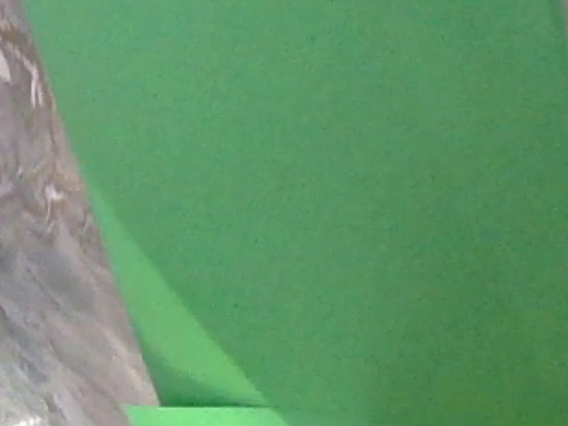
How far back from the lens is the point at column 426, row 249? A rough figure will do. Maybe 8 centimetres.
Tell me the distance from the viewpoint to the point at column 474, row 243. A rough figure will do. Close to 7 centimetres.
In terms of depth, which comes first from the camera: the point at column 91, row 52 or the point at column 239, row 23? The closer one is the point at column 239, row 23.
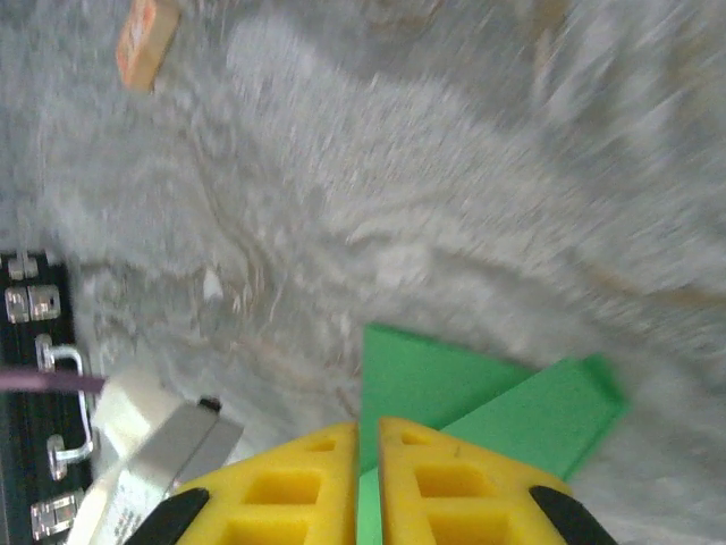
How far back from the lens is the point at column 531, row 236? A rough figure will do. Maybe 12 centimetres.
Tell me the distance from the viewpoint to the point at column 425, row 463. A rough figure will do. Close to 7 centimetres.
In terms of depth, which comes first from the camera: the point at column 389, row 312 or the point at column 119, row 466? The closer one is the point at column 119, row 466.
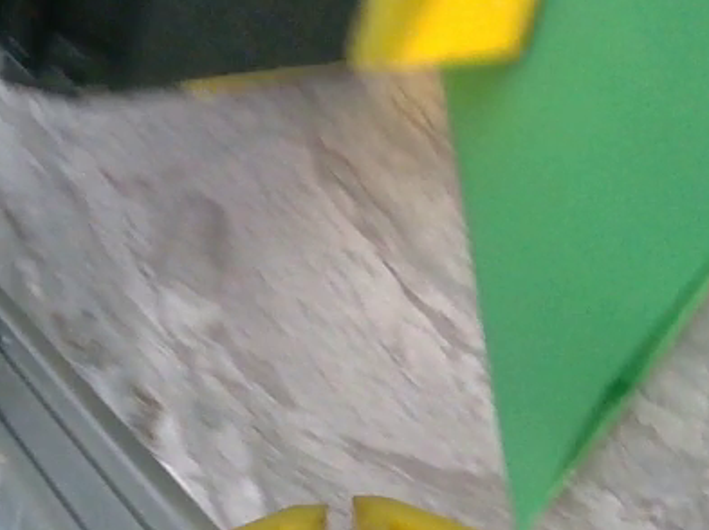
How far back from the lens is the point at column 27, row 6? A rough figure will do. Maybe 10 centimetres.
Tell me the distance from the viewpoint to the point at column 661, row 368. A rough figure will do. Close to 12 centimetres.
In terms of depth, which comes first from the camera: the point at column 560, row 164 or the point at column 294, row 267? The closer one is the point at column 560, row 164.
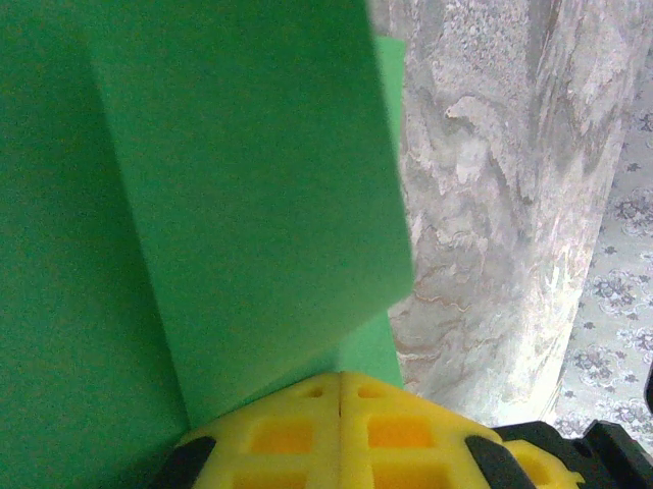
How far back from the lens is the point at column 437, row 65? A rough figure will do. Maybe 10 centimetres.
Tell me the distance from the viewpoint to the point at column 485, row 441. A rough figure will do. Close to 6 centimetres.
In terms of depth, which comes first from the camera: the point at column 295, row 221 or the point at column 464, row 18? The closer one is the point at column 295, row 221.
